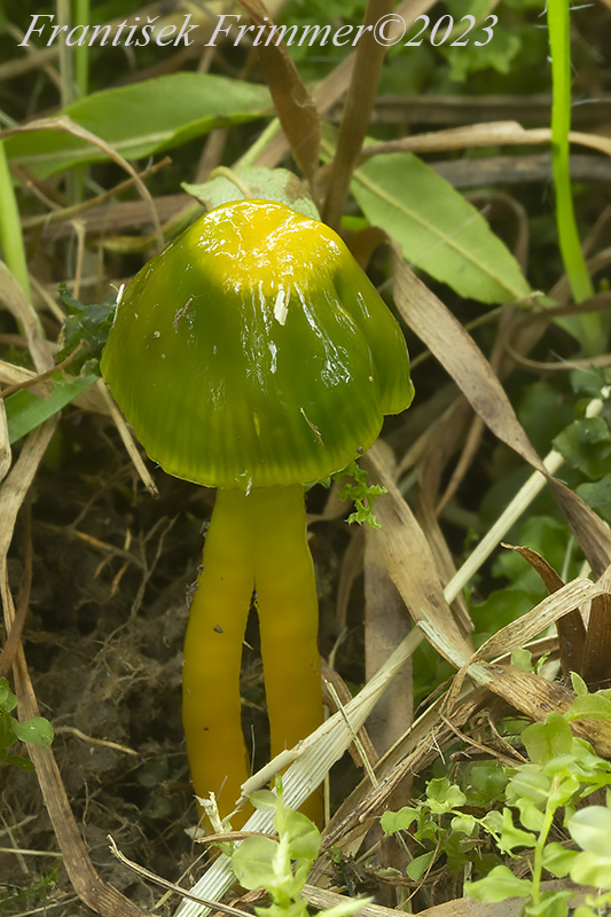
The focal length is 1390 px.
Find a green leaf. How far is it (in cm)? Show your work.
Position in the image: (437, 228)
Opposite edges: (366, 164), (524, 297)
Span in pixels = √((524 − 366)² + (297 − 164)²) = 207 px
Actual span ≈ 2.2 cm
Depth = focal length × actual span ÷ span in pixels = 1390 × 2.2 ÷ 207 = 14.8 cm
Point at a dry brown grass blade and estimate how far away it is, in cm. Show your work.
Position in the image: (383, 647)
Opposite edges: (371, 530), (392, 743)
Span in pixels = √((392 − 371)² + (743 − 530)²) = 214 px
Actual span ≈ 1.9 cm
Depth = focal length × actual span ÷ span in pixels = 1390 × 1.9 ÷ 214 = 12.3 cm
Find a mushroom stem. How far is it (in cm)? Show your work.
Position in the image: (221, 629)
Opposite edges: (237, 820), (267, 487)
Span in pixels = √((267 − 237)² + (820 − 487)²) = 334 px
Actual span ≈ 2.7 cm
Depth = focal length × actual span ÷ span in pixels = 1390 × 2.7 ÷ 334 = 11.2 cm
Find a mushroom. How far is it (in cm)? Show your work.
Position in the image: (252, 429)
Opposite edges: (225, 814), (261, 204)
Span in pixels = √((261 − 225)² + (814 − 204)²) = 611 px
Actual span ≈ 4.5 cm
Depth = focal length × actual span ÷ span in pixels = 1390 × 4.5 ÷ 611 = 10.2 cm
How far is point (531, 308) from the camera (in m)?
0.15
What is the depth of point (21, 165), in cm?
15.0
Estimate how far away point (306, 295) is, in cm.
10.1
